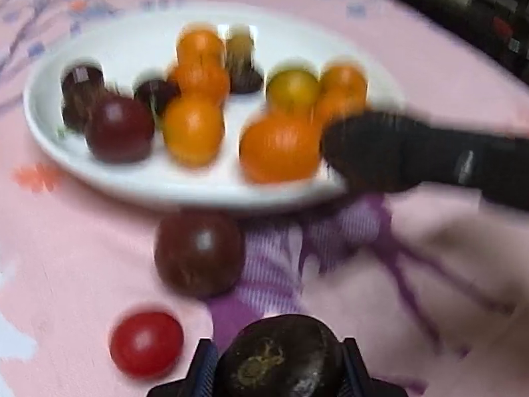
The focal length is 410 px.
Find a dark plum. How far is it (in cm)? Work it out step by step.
Position in the image: (200, 253)
Endpoints: (154, 251), (244, 259)
Size in the image = sqrt((244 - 154)^2 + (259 - 251)^2) = 90 px
Physical size ≈ 3.9 cm
Distance from the camera = focal length * physical size / size in the image = 410 * 3.9 / 90 = 17.8 cm
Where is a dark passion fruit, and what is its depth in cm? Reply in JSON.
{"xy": [280, 387], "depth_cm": 10.3}
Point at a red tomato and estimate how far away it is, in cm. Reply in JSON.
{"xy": [147, 344], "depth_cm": 14.4}
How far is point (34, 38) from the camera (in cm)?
31.1
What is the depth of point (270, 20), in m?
0.33
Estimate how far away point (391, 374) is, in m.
0.18
